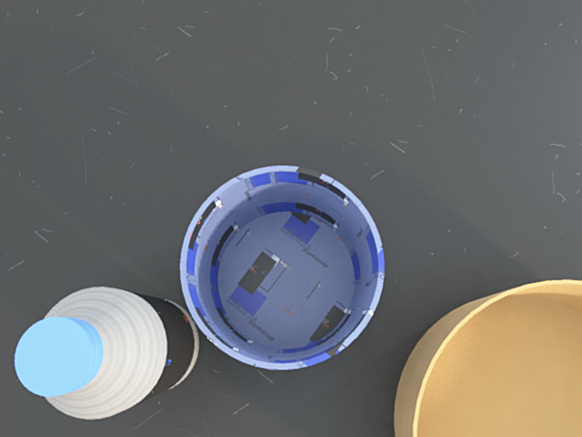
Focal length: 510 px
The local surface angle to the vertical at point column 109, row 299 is 32 deg.
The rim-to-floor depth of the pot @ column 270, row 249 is 0.081 m.
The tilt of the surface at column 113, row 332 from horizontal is 58 deg.
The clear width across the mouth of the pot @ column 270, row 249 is 0.099 m.
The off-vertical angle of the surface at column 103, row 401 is 32 deg.
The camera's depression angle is 78 deg.
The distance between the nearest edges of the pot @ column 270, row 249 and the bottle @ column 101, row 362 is 0.015 m.
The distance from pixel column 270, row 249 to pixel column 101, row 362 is 0.154 m.
